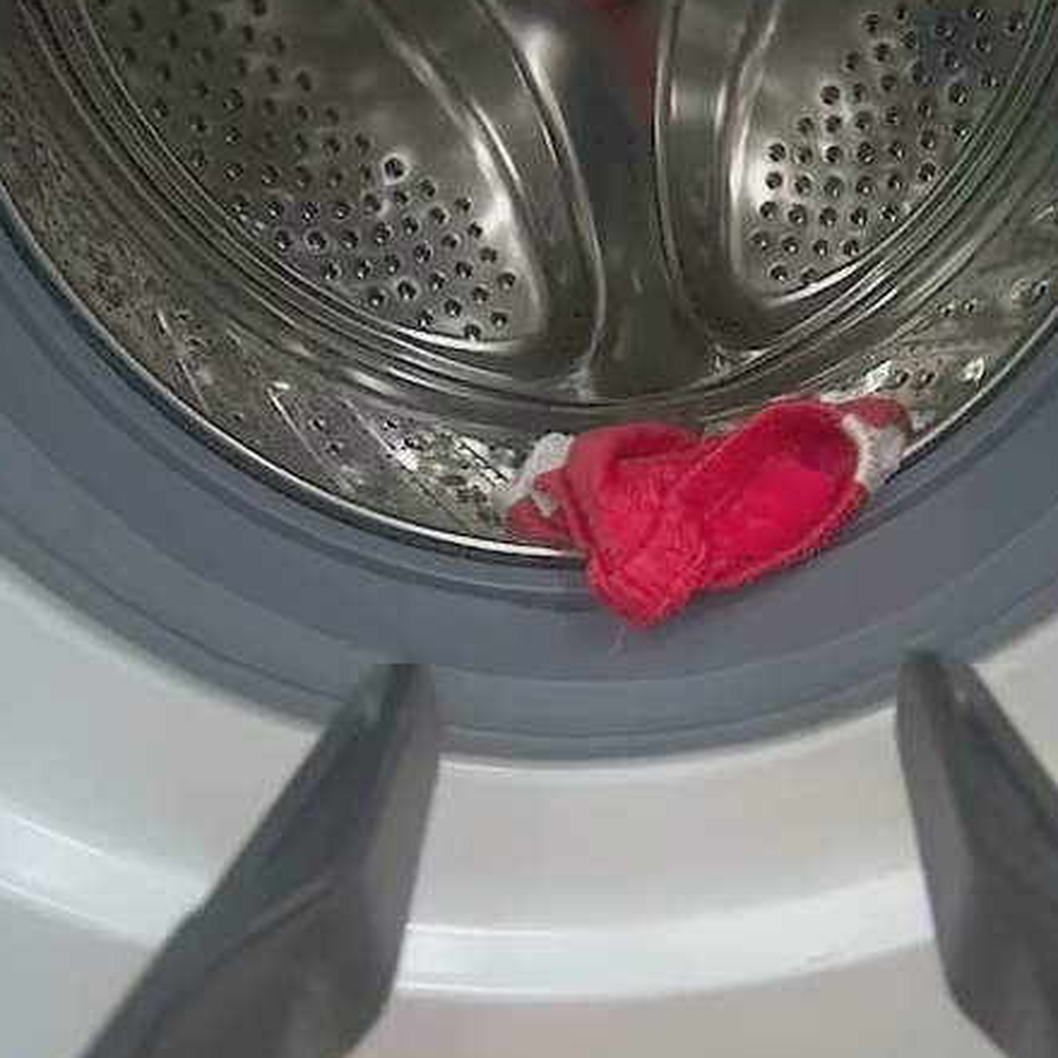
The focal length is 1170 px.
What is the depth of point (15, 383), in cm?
25.9
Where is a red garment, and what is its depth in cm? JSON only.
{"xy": [700, 506], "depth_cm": 33.6}
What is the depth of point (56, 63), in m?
0.534
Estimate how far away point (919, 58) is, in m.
0.549
